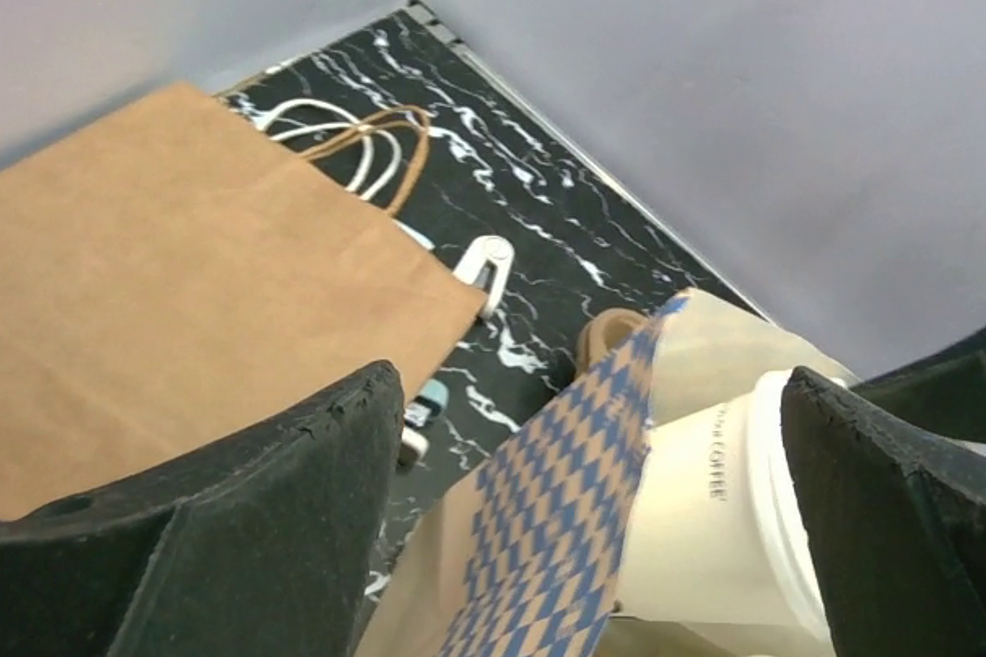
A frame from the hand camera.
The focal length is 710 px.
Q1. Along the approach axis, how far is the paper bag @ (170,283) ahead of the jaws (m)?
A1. 0.170 meters.

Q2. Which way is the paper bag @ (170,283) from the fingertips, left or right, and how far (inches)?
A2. Left: 9.4 inches.

